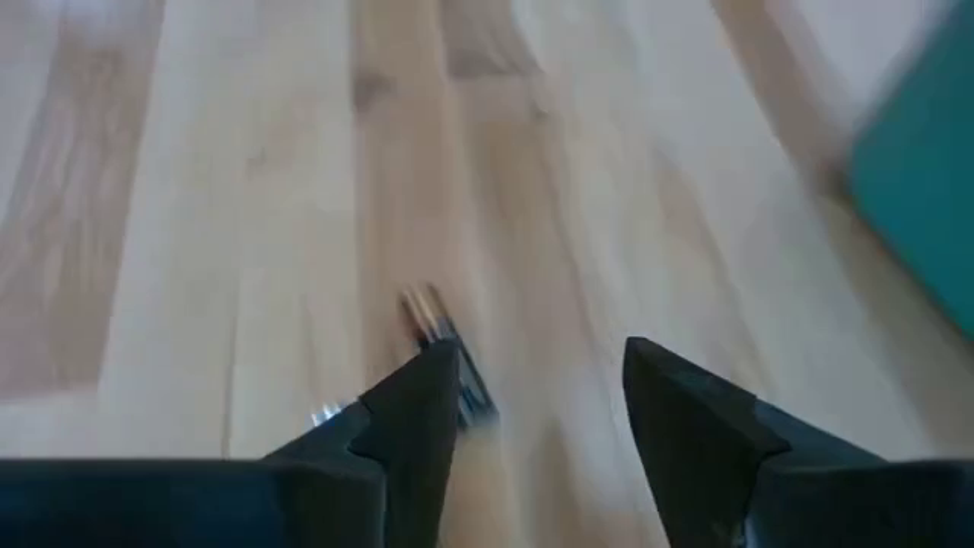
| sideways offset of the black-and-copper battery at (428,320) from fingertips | 3 centimetres to the left |
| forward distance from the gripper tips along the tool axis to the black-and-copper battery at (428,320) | 6 centimetres |
